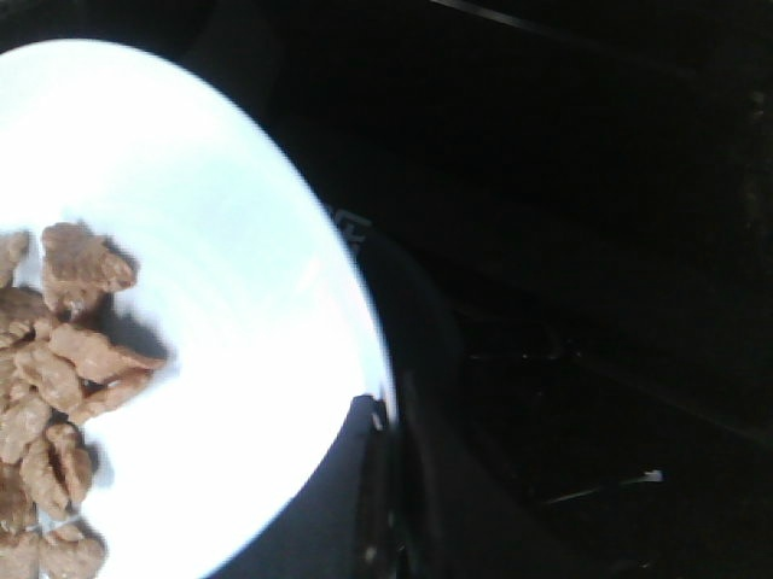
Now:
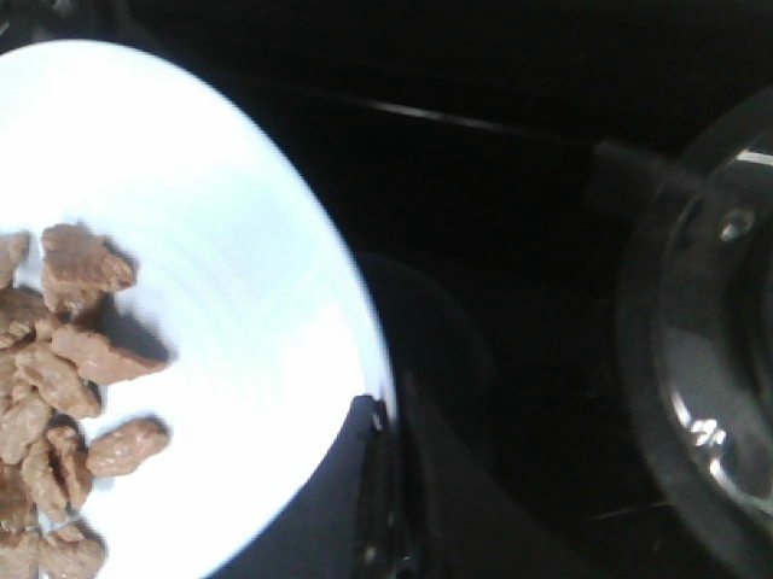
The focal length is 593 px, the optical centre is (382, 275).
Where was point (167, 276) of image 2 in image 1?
moved
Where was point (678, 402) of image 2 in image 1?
out of view
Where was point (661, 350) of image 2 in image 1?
out of view
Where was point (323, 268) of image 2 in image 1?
moved
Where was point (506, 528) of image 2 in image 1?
on the gripper
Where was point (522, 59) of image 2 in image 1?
out of view
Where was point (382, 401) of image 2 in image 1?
on the gripper
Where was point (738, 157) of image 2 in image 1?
out of view
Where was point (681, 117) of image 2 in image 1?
out of view
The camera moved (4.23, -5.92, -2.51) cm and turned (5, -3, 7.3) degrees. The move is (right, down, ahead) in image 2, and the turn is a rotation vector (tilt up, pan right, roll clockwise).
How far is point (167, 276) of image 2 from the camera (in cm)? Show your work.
In image 1: it moved, so can't triangulate
Estimated depth ≈ 14.9 cm
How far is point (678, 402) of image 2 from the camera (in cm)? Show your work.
In image 1: out of view, so can't triangulate
Estimated depth ≈ 19.2 cm
